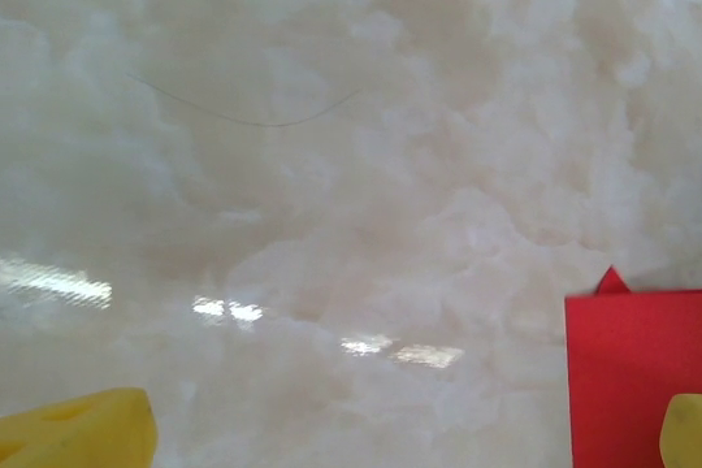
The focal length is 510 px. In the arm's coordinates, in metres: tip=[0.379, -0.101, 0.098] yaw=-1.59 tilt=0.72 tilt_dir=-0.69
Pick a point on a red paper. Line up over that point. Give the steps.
Red paper: pixel (640, 349)
Where the gripper would land: (285, 354)
Gap right in the picture ~ 0.160 m
Gap up in the picture ~ -0.007 m
Picture right, in the arm's axes = (cos(yaw), sin(yaw)) = (cos(-1.59), sin(-1.59)) = (-0.019, -1.000)
Picture up, in the arm's axes = (-sin(yaw), cos(yaw)) = (1.000, -0.019)
Move = gap right * picture right + gap up * picture up = 0.160 * (-0.019, -1.000) + (-0.007) * (1.000, -0.019) = (-0.010, -0.160) m
Target = tip + move = (0.379, -0.101) + (-0.010, -0.160) = (0.369, -0.261) m
Length of the move = sqrt((-0.010)**2 + (-0.160)**2) = 0.160 m
Lined up to begin with (within 0.02 m)? 0.160 >= 0.02, so no
